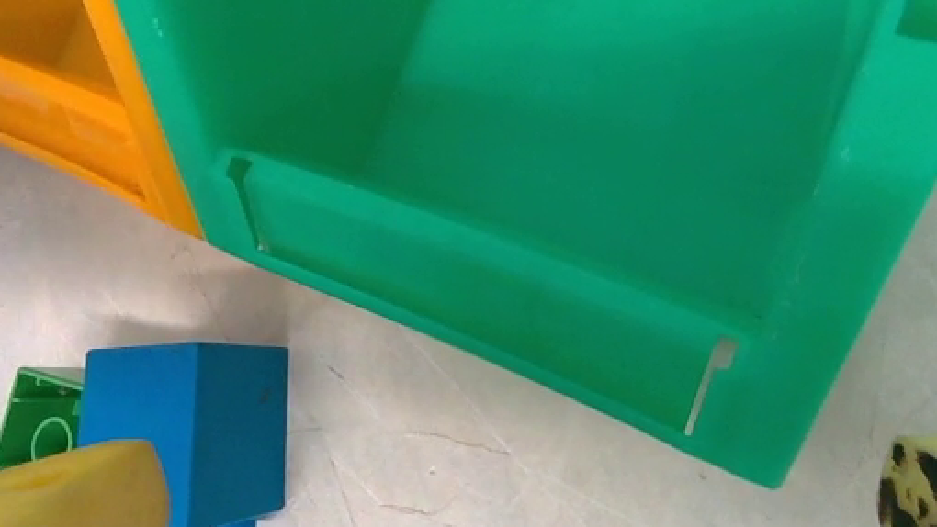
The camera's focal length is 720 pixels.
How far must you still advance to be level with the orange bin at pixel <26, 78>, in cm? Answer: 9.3 centimeters
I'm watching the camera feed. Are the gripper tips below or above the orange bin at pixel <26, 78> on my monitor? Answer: below
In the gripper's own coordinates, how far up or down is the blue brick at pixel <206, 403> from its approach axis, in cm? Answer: down: 3.4 centimeters
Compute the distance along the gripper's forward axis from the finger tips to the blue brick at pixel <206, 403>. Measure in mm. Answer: 51 millimeters
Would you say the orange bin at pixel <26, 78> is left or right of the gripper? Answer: left
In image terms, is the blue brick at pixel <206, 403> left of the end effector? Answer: yes
